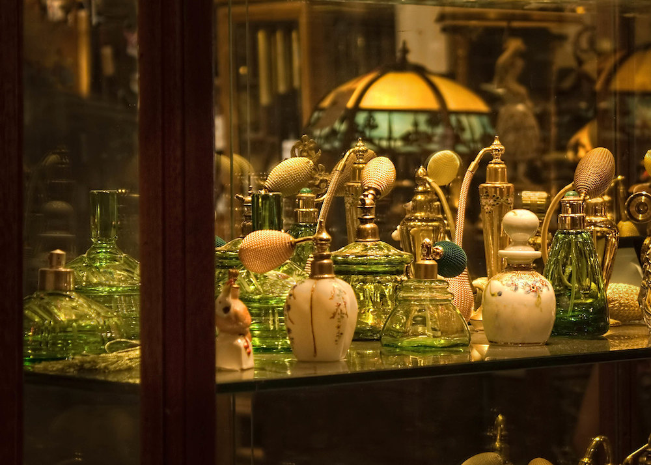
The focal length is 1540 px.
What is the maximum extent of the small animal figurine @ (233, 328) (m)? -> roughly 0.08 metres
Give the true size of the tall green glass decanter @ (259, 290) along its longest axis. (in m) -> roughly 0.14 metres
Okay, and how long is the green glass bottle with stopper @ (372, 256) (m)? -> roughly 0.16 metres
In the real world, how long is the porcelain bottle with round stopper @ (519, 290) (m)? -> roughly 0.12 metres
